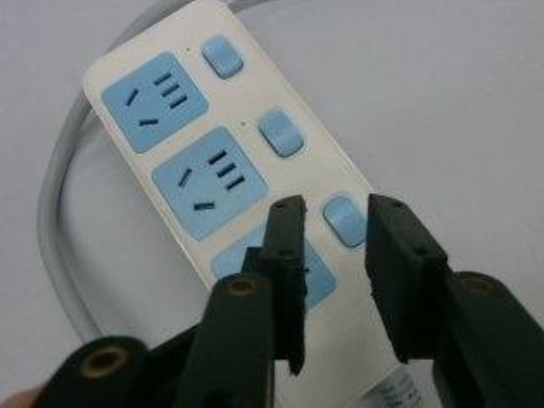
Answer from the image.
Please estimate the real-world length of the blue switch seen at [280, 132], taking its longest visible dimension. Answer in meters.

Approximately 0.019 m.

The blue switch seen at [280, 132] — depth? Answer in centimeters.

The camera is 14.3 cm from the blue switch seen at [280, 132].

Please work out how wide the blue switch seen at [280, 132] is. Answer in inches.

0.5 in or so.

